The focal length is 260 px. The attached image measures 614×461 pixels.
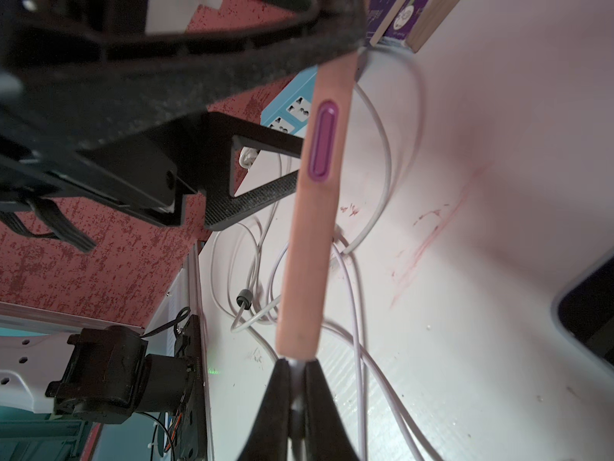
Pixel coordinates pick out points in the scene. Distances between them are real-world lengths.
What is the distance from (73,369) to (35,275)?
403 mm

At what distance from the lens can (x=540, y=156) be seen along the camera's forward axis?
16.0 cm

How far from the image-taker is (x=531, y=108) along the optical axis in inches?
6.83

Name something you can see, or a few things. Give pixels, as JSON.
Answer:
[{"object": "charging cable", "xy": [359, 359]}]

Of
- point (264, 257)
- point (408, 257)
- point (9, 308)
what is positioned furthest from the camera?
point (9, 308)

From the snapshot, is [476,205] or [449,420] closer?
[449,420]

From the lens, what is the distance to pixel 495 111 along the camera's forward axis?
0.19 meters

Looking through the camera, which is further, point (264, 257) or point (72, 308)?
point (72, 308)

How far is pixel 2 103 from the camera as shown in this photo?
49mm

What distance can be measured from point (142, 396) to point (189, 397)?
0.06 meters

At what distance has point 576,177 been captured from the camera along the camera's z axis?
0.14m

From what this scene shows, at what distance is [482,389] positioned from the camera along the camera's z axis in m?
0.14

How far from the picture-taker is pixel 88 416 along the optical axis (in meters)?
0.27

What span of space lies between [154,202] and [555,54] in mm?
254

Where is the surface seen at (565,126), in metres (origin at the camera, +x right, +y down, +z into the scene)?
(0.149, -0.056, 0.156)

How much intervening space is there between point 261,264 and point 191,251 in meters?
0.35

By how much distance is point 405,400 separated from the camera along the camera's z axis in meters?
0.17

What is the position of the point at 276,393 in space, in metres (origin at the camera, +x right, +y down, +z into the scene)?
(-0.009, 0.044, 0.076)
